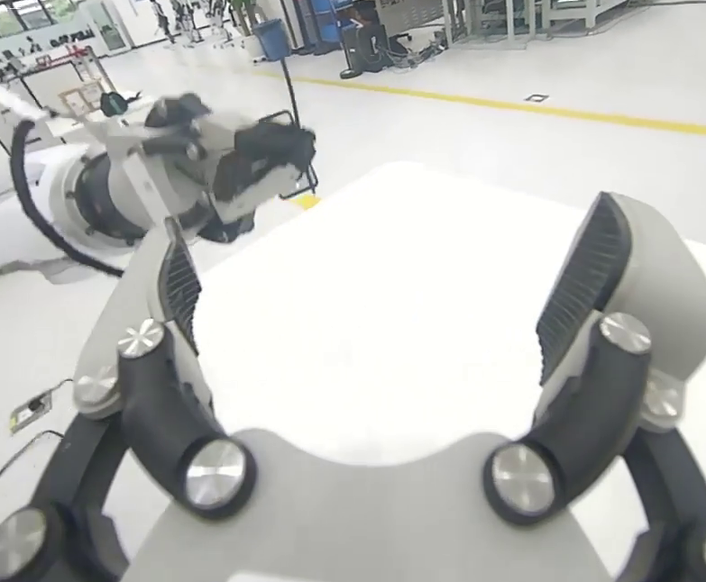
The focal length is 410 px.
Which is at a greater distance from the camera, the table at pixel (447, 206) or the surface at (609, 41)?
The surface at (609, 41).
Tell me the distance between the surface at (609, 41) and the table at pixel (447, 206). I need it in m.
3.35 metres.
how about the surface at (133, 127), is it farther than 0.46 metres from the camera
True or false?
False.
Give me the range from the camera to the surface at (215, 94). I need it in m.
4.09 metres.
Estimate the camera's range to the surface at (653, 54). I need it in m.
2.38 metres.
what is distance between the surface at (133, 127) and the surface at (385, 132)
I need it in m.
2.66 metres.
What's the depth of the surface at (385, 132) in this frame? I need it in m.
2.64 metres.
Tell me the distance between the camera and the surface at (484, 251). I need it in m.
0.56 metres.
